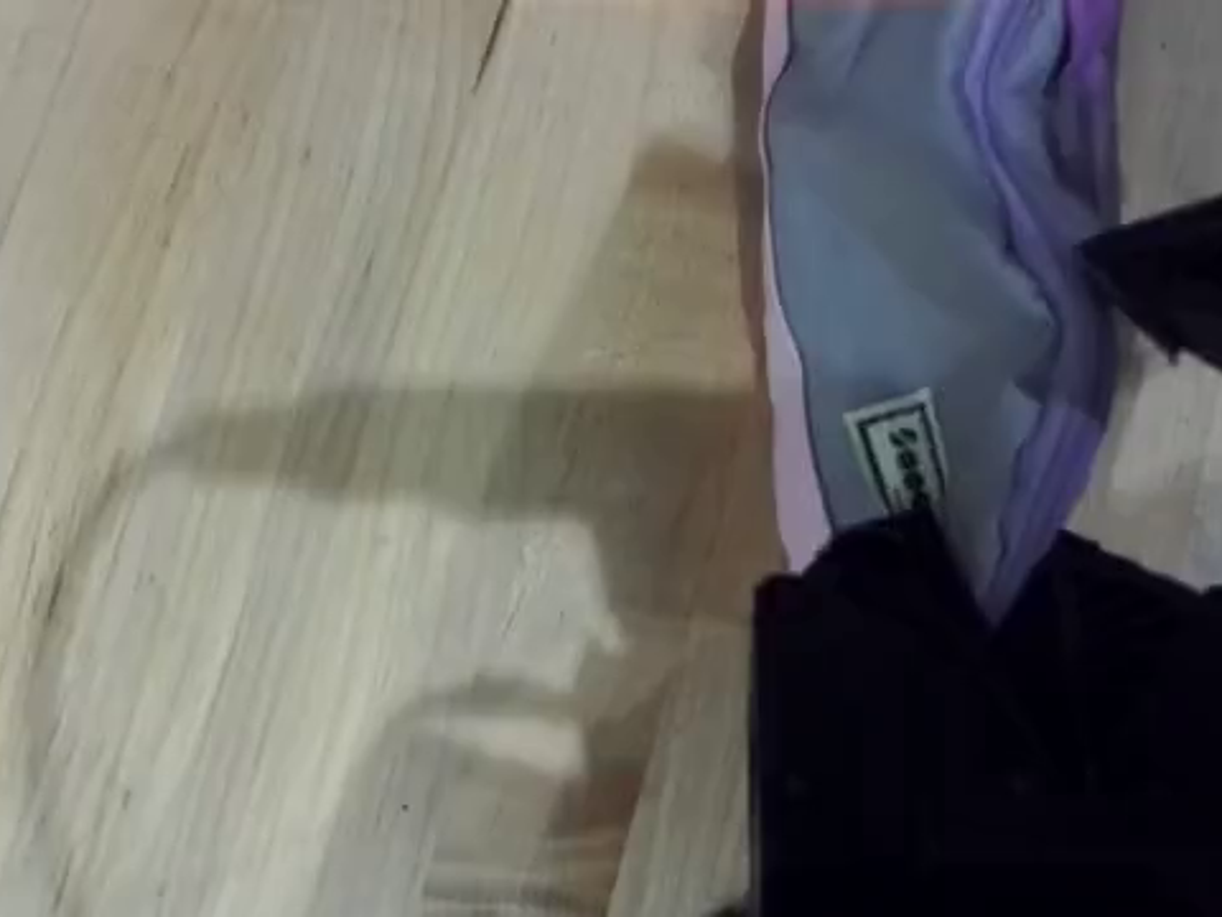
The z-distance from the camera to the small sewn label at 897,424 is 19 centimetres.
